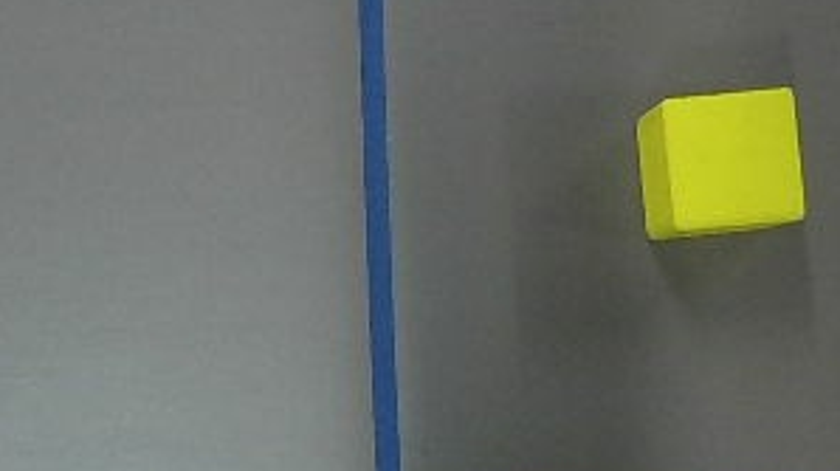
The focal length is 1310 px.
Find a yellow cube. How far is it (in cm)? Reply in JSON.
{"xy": [717, 153], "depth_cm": 48.3}
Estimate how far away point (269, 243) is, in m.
0.528
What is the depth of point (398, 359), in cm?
52.9
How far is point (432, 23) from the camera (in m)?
0.530
